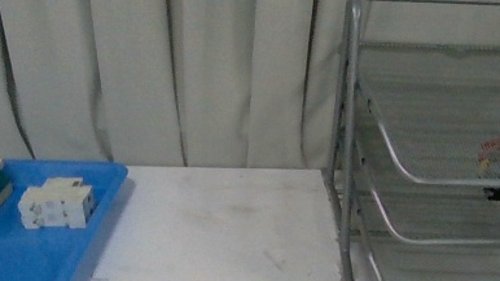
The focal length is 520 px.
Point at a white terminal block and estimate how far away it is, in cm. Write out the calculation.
Location: (61, 202)
Opposite edges: (18, 204), (93, 201)
Size in pixels = sqrt((93 - 18)^2 + (204 - 201)^2) = 75 px
Actual size: about 8.5 cm
Distance from the camera = focal length * actual size / size in pixels = 520 * 8.5 / 75 = 58.9 cm
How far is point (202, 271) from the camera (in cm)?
54.5
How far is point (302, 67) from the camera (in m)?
0.652
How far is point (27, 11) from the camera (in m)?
0.615
